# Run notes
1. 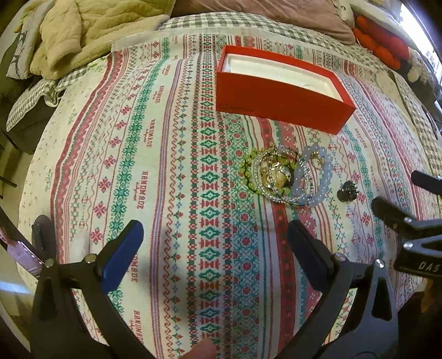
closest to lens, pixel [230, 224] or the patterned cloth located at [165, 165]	Pixel [230, 224].
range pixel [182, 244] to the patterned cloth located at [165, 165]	7.8 centimetres.
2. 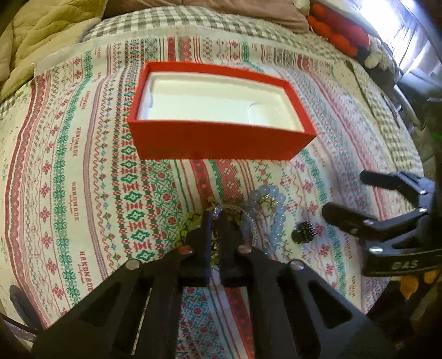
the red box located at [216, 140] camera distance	14.4 centimetres.
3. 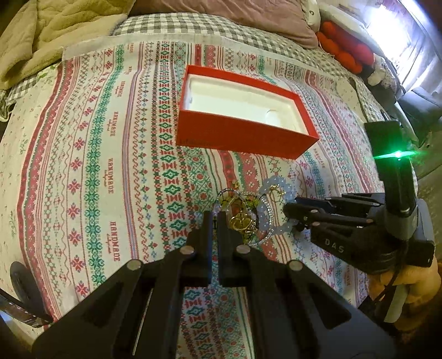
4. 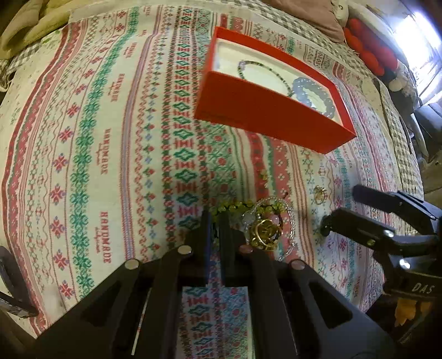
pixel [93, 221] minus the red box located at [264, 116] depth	-3.5 centimetres.
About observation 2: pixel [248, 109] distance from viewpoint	16.7 centimetres.
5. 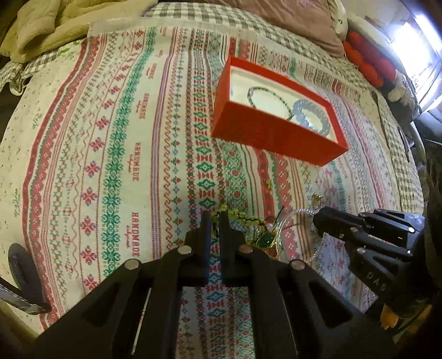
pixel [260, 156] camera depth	18.9 centimetres.
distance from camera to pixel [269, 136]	17.3 centimetres.
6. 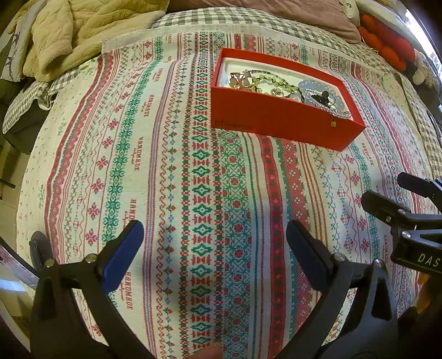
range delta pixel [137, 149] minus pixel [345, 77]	-6.8 centimetres.
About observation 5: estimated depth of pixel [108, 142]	15.1 centimetres.
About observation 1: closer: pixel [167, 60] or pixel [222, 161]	Pixel [222, 161].
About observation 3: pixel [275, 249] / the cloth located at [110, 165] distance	20.6 centimetres.
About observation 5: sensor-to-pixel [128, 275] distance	5.7 centimetres.
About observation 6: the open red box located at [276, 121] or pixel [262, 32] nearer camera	The open red box located at [276, 121].
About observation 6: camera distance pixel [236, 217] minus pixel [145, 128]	-3.6 centimetres.
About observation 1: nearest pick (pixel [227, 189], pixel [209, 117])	Pixel [227, 189].
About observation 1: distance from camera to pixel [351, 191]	14.1 centimetres.
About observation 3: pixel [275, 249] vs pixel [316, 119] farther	Pixel [316, 119].
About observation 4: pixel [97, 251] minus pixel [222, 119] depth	-5.1 centimetres.
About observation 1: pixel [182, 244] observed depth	13.2 centimetres.
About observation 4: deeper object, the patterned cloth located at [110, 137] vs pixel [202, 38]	Pixel [202, 38].
